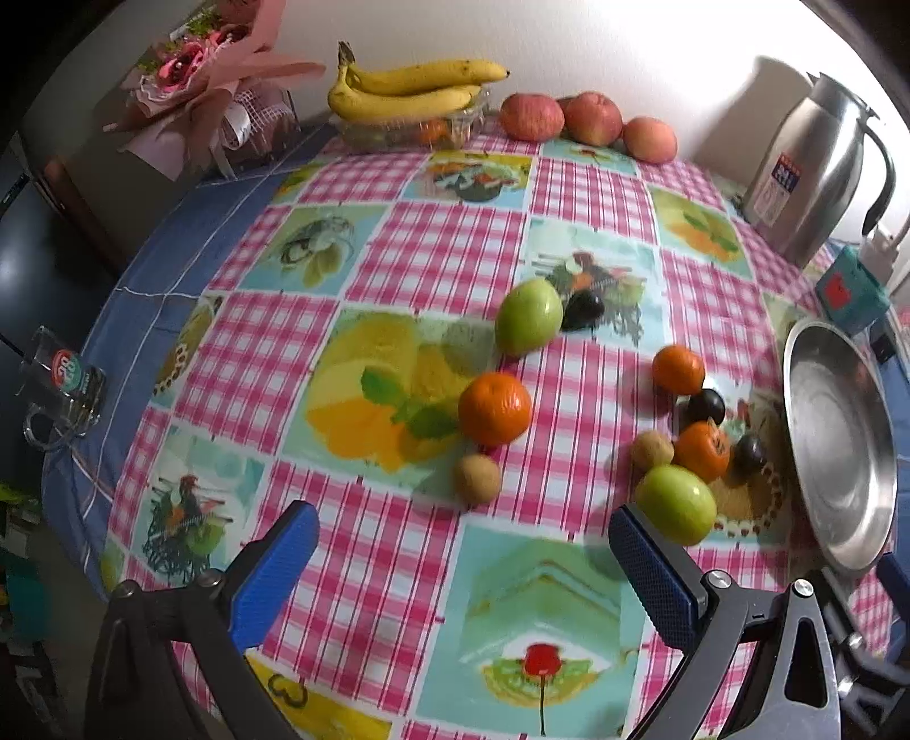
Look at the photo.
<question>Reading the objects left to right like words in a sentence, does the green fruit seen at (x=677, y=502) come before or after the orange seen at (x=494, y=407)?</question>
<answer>After.</answer>
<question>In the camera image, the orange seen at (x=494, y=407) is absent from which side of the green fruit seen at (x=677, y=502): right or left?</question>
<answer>Right.</answer>
